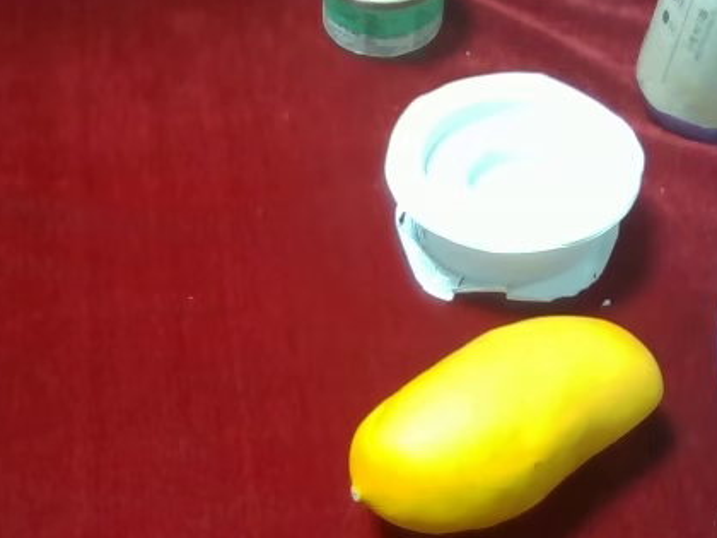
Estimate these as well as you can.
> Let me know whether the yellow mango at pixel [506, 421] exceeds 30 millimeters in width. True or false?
True.
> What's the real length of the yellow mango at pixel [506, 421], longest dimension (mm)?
114 millimeters.
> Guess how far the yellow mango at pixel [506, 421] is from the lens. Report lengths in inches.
13.5 inches.
